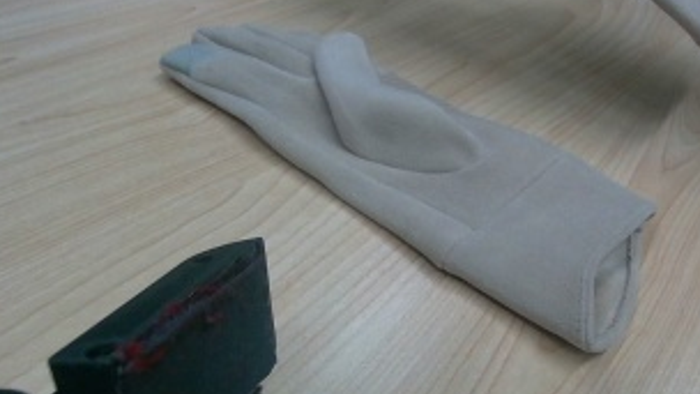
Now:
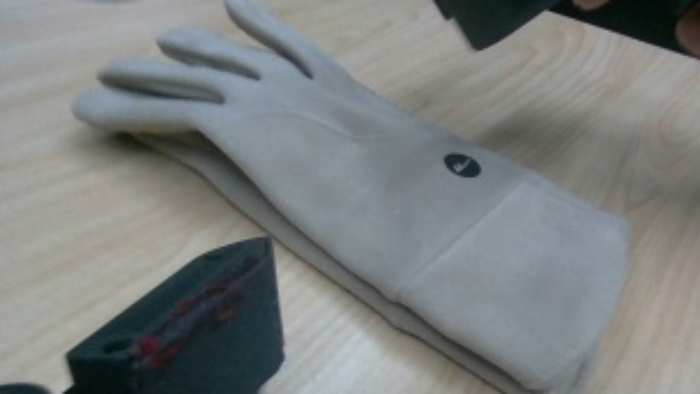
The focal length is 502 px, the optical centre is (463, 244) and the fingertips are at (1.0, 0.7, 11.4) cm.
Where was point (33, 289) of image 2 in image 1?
[103, 224]
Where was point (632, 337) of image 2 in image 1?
[667, 289]
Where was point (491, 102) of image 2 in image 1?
[530, 63]
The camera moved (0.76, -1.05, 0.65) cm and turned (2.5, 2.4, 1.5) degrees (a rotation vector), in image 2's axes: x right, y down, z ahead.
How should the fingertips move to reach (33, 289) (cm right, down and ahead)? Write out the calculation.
In image 1: (103, 224)
Lens distortion: small
Corrected for the turn = (103, 224) rotated by (-2.5, -2.4, -1.5) degrees = (70, 256)
Shift in x = 70 - 33 = 37 px
Pixels from centre = 70 - 463 = -393 px
Depth = (focal length · move right - pixels from centre · move ahead) / shift = (502 · 0.76 - (-393) · 0.65) / 37 = (381.52 - (-255.45)) / 37 = 636.97 / 37 = 17.2 cm
Right of the camera ≈ -14.9 cm
Down from the camera ≈ 1.5 cm
From the fingertips = (right, down, depth) - fingertips = (-14.9, 1.5, 17.2) - (1.0, 0.7, 11.4) = (-15.9, 0.8, 5.8) cm
Between the fingers? no
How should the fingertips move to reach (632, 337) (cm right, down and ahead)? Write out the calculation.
In image 1: (667, 289)
Lens distortion: small
Corrected for the turn = (667, 289) rotated by (-2.5, -2.4, -1.5) degrees = (645, 305)
Shift in y = 305 - 337 = -32 px
Pixels from centre = 305 - 244 = 61 px
Depth = (focal length · move down - pixels from centre · move ahead) / shift = (502 · (-1.05) - 61 · 0.65) / (-32) = (-527.1 - 39.65) / (-32) = -566.75 / (-32) = 17.7 cm
Right of the camera = (x - centre x) · depth / focal length = (632 - 463) · 17.7 / 502 = 6.0 cm
Down from the camera = (y - centre y) · depth / focal length = (337 - 244) · 17.7 / 502 = 3.3 cm
From the fingertips = (right, down, depth) - fingertips = (6.0, 3.3, 17.7) - (1.0, 0.7, 11.4) = (5.0, 2.6, 6.3) cm
Between the fingers? no
